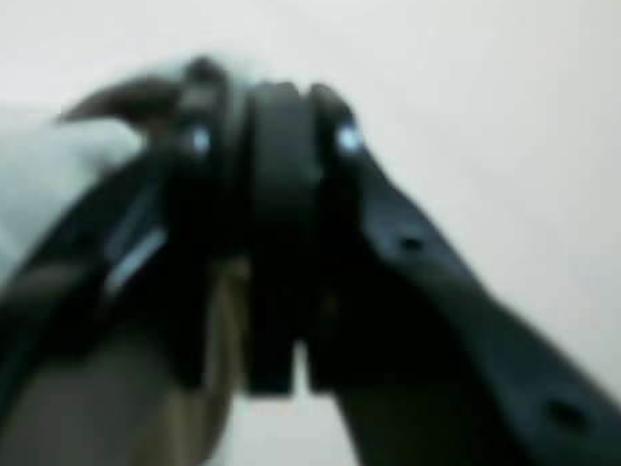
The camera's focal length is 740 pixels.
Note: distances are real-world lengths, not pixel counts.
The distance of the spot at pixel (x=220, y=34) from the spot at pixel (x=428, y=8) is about 168 millimetres.
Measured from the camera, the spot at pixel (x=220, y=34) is 395 millimetres away.
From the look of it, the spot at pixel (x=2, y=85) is 315 millimetres from the camera.
